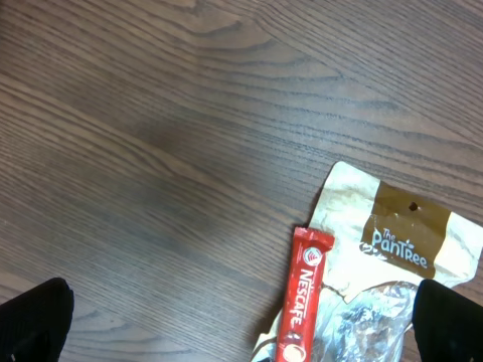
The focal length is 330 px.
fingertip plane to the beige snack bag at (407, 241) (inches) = 6.2
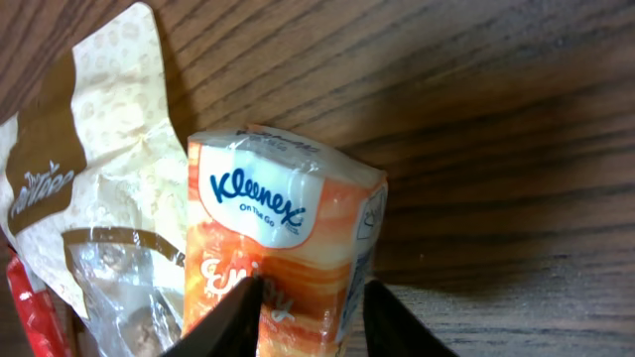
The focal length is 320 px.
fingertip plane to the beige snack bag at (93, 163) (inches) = 1.3
